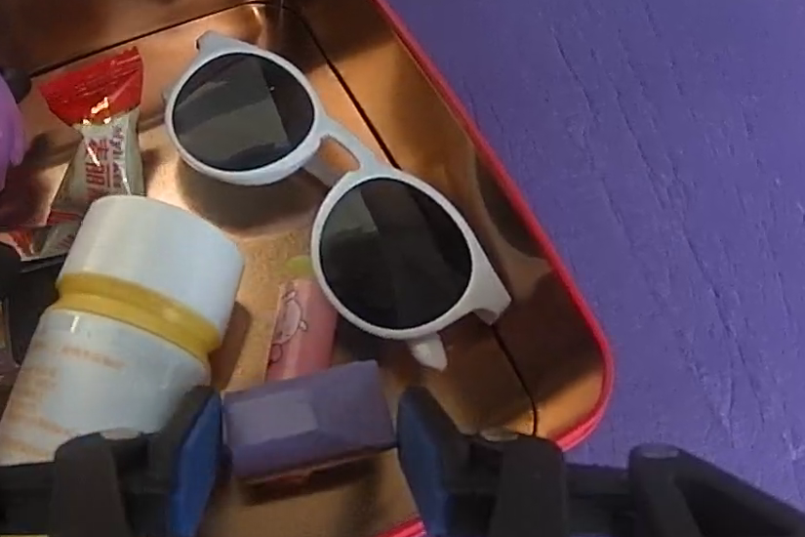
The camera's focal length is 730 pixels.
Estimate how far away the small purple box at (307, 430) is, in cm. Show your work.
True size ≈ 1.8 cm
Edge pixels: (295, 378), (317, 467)
Apparent size = √((317 − 295)² + (467 − 378)²) = 92 px
Depth = focal length × true size ÷ apparent size = 730 × 1.8 ÷ 92 = 14.3 cm
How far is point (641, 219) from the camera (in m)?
0.241
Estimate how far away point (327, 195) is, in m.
0.197
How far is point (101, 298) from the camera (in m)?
0.162
